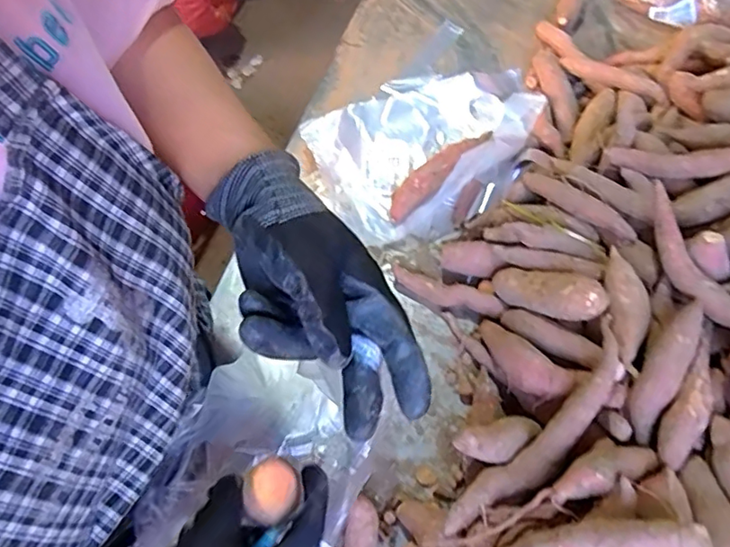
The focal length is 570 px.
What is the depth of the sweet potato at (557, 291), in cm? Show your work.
Opposite edges: (493, 289), (608, 300)
Real size ≈ 11.1 cm
Size in pixels = √((608 - 493)² + (300 - 289)²) = 116 px
Depth = focal length × real size / size in pixels = 570 × 11.1 / 116 = 54.5 cm
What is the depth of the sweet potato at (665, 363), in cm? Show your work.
Opposite edges: (697, 300), (634, 434)
Real size ≈ 12.2 cm
Size in pixels = √((697 - 634)² + (434 - 300)²) = 148 px
Depth = focal length × real size / size in pixels = 570 × 12.2 / 148 = 47.0 cm
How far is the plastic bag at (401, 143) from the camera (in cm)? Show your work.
Opposite edges: (299, 136), (546, 103)
Real size ≈ 29.9 cm
Size in pixels = √((546 - 299)² + (136 - 103)²) = 249 px
Depth = focal length × real size / size in pixels = 570 × 29.9 / 249 = 68.4 cm
